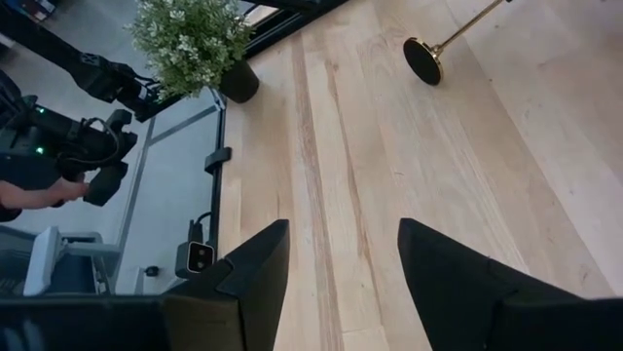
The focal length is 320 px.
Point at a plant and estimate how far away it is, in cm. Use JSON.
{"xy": [191, 39], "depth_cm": 45.6}
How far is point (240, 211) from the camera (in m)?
0.49
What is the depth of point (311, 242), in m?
0.41
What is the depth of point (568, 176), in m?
0.30
